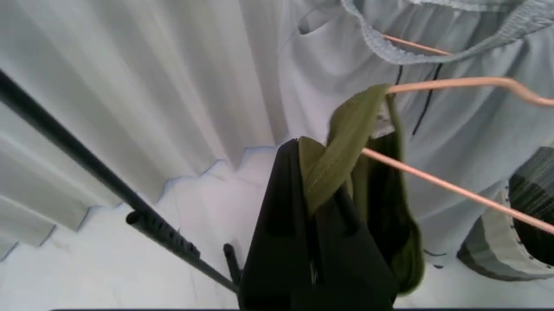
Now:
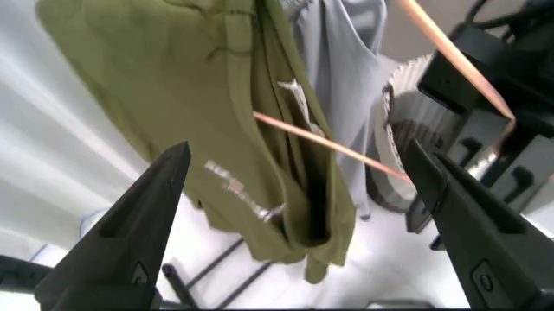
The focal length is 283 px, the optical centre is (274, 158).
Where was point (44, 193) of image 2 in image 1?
[147, 149]
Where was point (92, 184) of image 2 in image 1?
[184, 152]
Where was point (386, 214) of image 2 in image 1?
[463, 269]
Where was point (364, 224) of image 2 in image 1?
[436, 271]
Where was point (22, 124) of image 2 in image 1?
[153, 88]
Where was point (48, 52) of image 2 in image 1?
[192, 31]
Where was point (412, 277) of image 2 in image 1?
out of view
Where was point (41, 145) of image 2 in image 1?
[159, 108]
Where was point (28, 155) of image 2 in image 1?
[148, 114]
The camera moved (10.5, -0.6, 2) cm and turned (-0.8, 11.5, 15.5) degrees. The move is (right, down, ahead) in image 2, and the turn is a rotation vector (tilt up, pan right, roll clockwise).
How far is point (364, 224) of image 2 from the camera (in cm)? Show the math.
Same point in image 1: (436, 271)
Lens distortion: small
Corrected for the turn = (436, 271) rotated by (0.8, -11.5, -15.5) degrees = (388, 221)
Shift in x = 388 - 364 = 24 px
Pixels from centre = 388 - 274 = 114 px
Depth = (focal length · move right - pixels from centre · move ahead) / shift = (283 · 10.5 - 114 · 2) / 24 = (2971.5 - 228) / 24 = 2743.5 / 24 = 114.3 cm
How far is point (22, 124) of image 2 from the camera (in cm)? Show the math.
Same point in image 1: (153, 88)
Lens distortion: small
Corrected for the turn = (153, 88) rotated by (0.8, -11.5, -15.5) degrees = (61, 123)
Shift in x = 61 - 22 = 39 px
Pixels from centre = 61 - 274 = -213 px
Depth = (focal length · move right - pixels from centre · move ahead) / shift = (283 · 10.5 - (-213) · 2) / 39 = (2971.5 - (-426)) / 39 = 3397.5 / 39 = 87.1 cm
